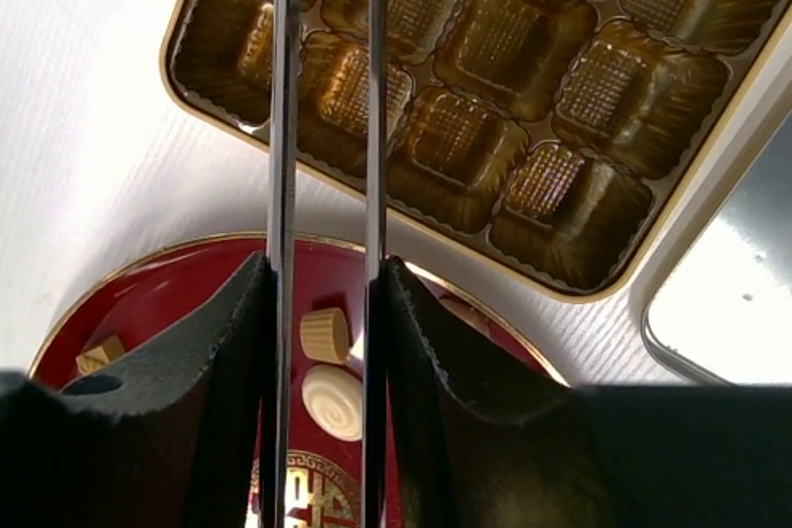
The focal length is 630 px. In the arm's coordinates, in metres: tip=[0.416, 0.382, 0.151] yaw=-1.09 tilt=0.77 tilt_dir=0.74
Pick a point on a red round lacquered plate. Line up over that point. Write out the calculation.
Red round lacquered plate: pixel (153, 292)
Spot straight below the gripper: (403, 193)
Gap right in the image ≈ -0.120 m
Gap up in the image ≈ -0.053 m
Image right, in the arm's axes = (cos(yaw), sin(yaw)) = (cos(-1.09), sin(-1.09)) = (0.462, -0.887)
Image up, in the arm's axes = (-sin(yaw), cos(yaw)) = (0.887, 0.462)
Move = gap right × image right + gap up × image up = -0.120 × (0.462, -0.887) + (-0.053) × (0.887, 0.462) = (-0.102, 0.082) m
New position = tip + move = (0.416, 0.382) + (-0.102, 0.082) = (0.314, 0.464) m
Distance to move = √((-0.102)² + 0.082²) = 0.131 m
Lined up before moving (within 0.02 m)? 0.131 ≥ 0.02, so no
